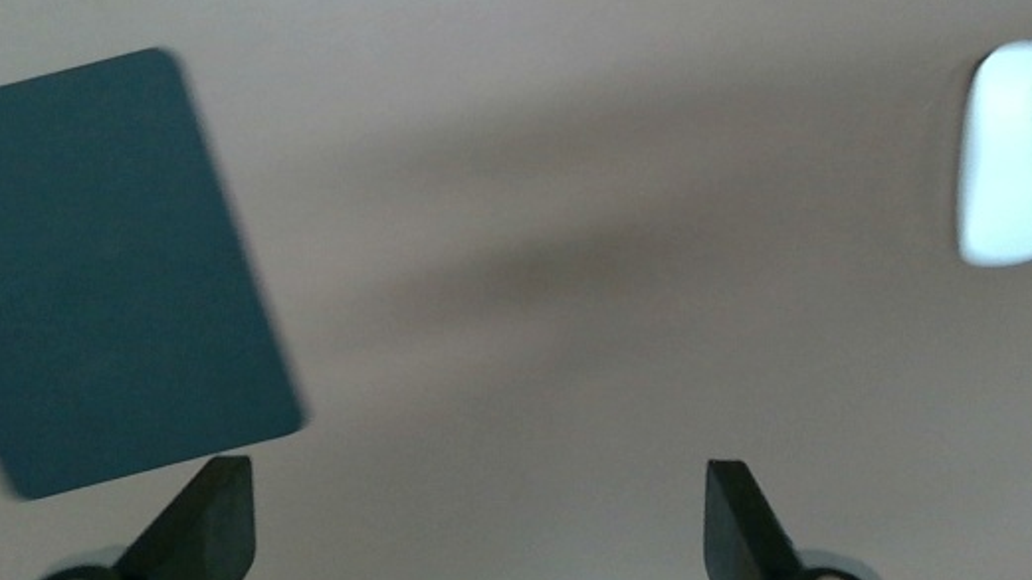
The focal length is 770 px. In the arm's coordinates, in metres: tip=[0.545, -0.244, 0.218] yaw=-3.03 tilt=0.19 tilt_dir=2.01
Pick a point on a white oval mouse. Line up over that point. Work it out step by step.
White oval mouse: at (1027, 123)
Spot straight below the gripper: (479, 192)
Offset right in the picture ≈ 0.269 m
Offset up in the picture ≈ 0.029 m
Picture right, in the arm's axes = (cos(yaw), sin(yaw)) = (cos(-3.03), sin(-3.03)) = (-0.994, -0.111)
Picture up, in the arm's axes = (-sin(yaw), cos(yaw)) = (0.111, -0.994)
Move = offset right × picture right + offset up × picture up = 0.269 × (-0.994, -0.111) + 0.029 × (0.111, -0.994) = (-0.264, -0.059) m
New position = tip + move = (0.545, -0.244) + (-0.264, -0.059) = (0.281, -0.303) m
Length of the move = √((-0.264)² + (-0.059)²) = 0.271 m
Already lined up (within 0.02 m)? 0.271 ≥ 0.02, so no
